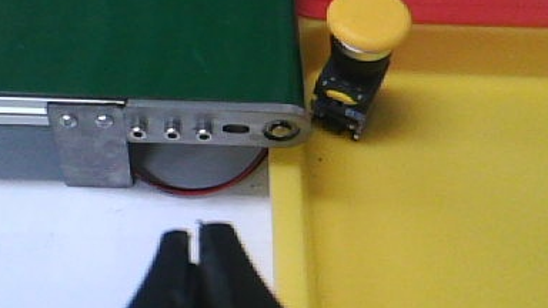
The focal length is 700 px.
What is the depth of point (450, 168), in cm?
36.0
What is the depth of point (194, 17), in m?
0.33
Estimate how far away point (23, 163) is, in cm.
35.9
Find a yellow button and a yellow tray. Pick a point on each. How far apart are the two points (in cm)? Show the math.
Yellow button: at (368, 17), depth ≈ 31.8 cm
Yellow tray: at (463, 250), depth ≈ 33.4 cm
Offset in the image plane ≈ 11.8 cm
Depth offset = 33.4 − 31.8 = 1.6 cm
Straight-line distance = √(offset in the image plane² + depth offset²) = √(11.8² + 1.6²) = 11.9 cm
